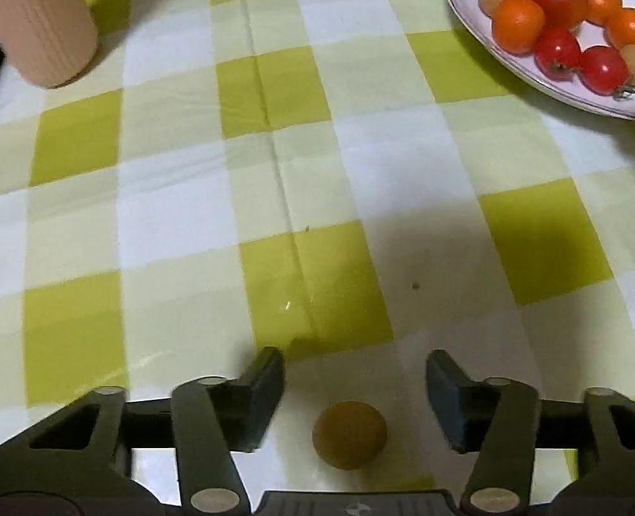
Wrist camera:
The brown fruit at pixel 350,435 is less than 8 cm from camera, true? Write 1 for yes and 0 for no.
0
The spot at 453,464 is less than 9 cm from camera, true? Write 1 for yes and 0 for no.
0
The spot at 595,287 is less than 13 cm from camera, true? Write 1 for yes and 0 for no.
0
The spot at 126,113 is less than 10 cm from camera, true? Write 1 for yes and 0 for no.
0
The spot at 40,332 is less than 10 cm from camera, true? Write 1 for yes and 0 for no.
0
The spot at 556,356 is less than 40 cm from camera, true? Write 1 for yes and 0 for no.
1
